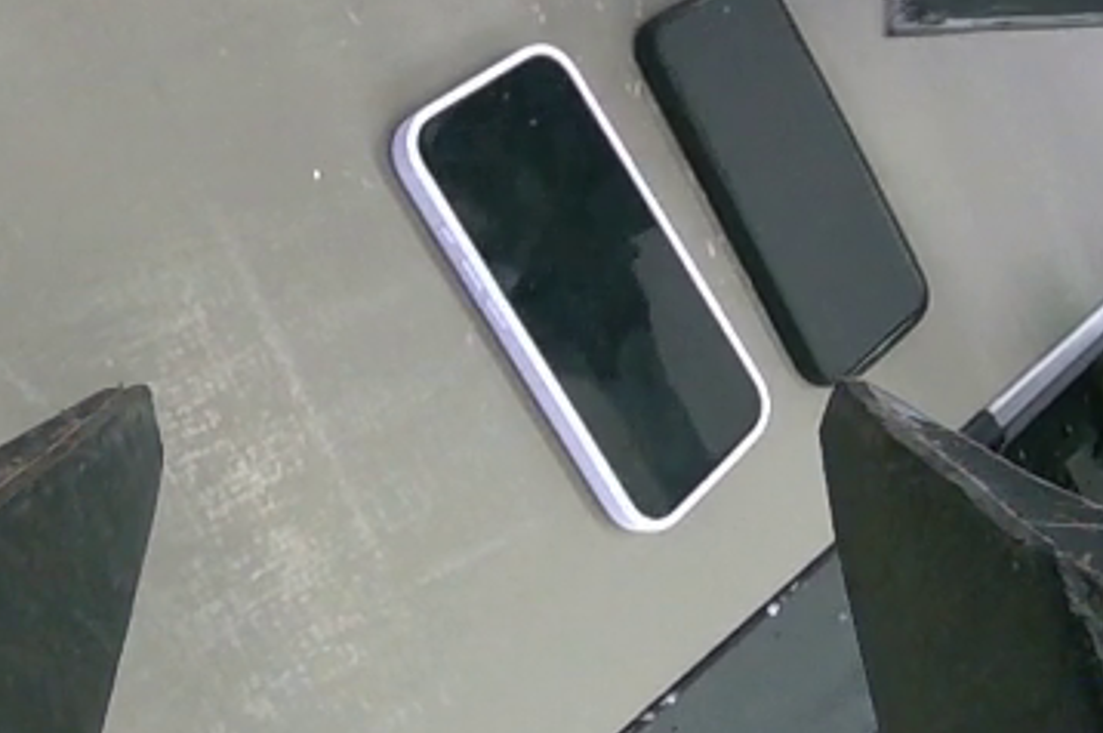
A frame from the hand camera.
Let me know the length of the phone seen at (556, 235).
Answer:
6.0 inches
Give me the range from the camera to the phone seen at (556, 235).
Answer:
14.9 inches
